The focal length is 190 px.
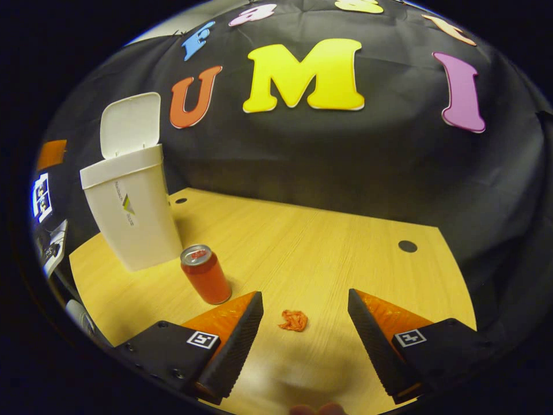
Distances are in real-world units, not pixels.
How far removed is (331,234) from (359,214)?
0.481 ft

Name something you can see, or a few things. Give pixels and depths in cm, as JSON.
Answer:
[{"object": "counter", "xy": [328, 253], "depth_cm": 38.5}]

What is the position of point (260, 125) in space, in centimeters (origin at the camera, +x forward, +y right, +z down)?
(49.8, -5.7, -27.6)

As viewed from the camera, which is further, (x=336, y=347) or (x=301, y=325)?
(x=301, y=325)

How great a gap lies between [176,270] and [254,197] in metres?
0.410

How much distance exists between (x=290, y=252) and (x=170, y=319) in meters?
0.308

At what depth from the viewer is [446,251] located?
31.4cm

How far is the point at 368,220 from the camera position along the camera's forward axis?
50.4 cm

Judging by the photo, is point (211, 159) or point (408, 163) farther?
point (211, 159)

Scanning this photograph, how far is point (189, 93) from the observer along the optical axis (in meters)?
0.547

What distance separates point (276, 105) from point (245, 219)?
1.280 feet

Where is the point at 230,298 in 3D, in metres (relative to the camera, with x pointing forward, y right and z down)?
(0.286, -0.089, 0.181)

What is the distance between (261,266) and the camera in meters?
0.365

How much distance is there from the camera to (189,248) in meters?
0.260

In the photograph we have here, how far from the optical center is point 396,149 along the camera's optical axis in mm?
364

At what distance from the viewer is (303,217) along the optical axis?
54.8cm

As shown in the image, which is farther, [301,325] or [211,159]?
[211,159]

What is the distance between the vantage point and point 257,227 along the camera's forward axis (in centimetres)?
51.0
